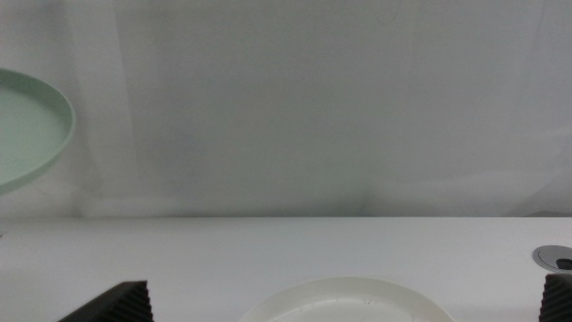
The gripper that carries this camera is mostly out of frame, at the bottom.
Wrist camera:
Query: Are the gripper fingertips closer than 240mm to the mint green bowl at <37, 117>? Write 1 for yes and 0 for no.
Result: 0
